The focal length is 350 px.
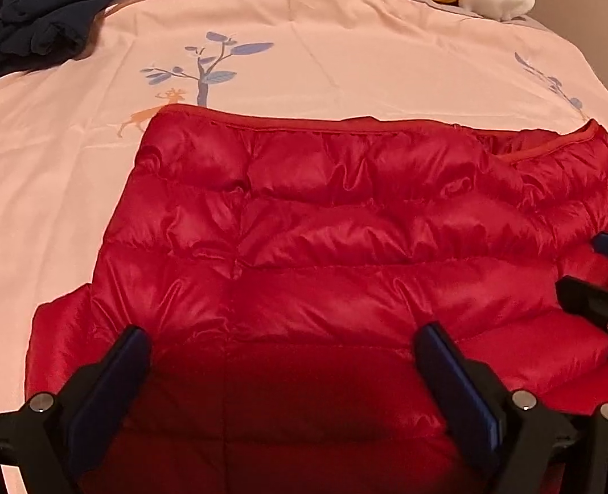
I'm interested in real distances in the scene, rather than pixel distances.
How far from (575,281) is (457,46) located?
0.51m

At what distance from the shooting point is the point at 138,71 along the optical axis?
1.112 feet

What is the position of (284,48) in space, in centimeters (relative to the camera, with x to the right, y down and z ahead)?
(-2.2, -25.2, 39.5)

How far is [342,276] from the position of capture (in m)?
0.12

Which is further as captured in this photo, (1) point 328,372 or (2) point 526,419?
(1) point 328,372

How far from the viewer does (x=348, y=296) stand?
0.378ft

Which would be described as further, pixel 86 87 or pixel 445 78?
pixel 445 78

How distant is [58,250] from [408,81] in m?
0.39

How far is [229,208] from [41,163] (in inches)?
8.69

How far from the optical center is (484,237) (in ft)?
0.43

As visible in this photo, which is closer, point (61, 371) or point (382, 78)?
point (61, 371)

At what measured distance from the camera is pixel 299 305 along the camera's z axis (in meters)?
0.11

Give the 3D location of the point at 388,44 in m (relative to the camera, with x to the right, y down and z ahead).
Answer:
(0.128, -0.294, 0.442)

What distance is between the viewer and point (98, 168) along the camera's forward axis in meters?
0.23

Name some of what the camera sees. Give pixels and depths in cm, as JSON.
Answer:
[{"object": "pink bedspread", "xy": [21, 159], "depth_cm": 23.1}, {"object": "dark navy garment", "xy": [33, 11], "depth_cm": 29.4}]

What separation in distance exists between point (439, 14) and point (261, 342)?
24.79 inches

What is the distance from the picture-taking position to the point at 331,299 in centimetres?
11.5

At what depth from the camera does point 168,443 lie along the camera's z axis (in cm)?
9.2
